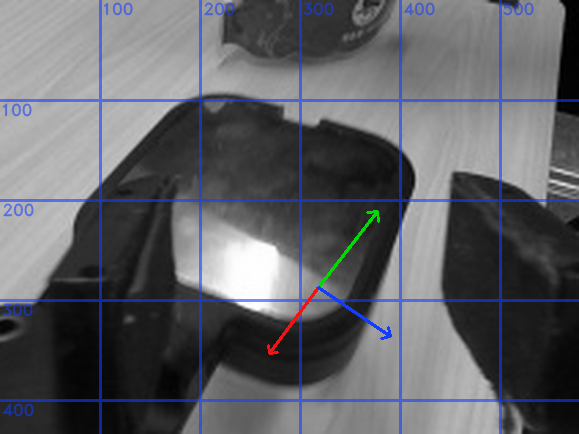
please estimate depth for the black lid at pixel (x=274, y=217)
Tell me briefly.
From the viewpoint of this photo, the black lid at pixel (x=274, y=217) is 15 cm away.
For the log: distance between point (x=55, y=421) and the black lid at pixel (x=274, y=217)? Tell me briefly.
The 3D distance between point (x=55, y=421) and the black lid at pixel (x=274, y=217) comes to 10 cm.
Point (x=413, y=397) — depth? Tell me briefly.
The depth of point (x=413, y=397) is 21 cm.
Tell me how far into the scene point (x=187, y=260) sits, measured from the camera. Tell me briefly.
The depth of point (x=187, y=260) is 14 cm.
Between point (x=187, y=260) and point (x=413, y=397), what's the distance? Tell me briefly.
Point (x=187, y=260) and point (x=413, y=397) are 11 cm apart.
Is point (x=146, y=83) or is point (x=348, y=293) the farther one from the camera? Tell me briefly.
From the camera's viewpoint, the farther of point (x=146, y=83) and point (x=348, y=293) is point (x=146, y=83).
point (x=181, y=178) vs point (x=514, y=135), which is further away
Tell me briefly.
Between point (x=181, y=178) and point (x=514, y=135), the one lying at greater depth is point (x=514, y=135).
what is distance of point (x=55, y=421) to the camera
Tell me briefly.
In camera coordinates, point (x=55, y=421) has a depth of 5 cm.
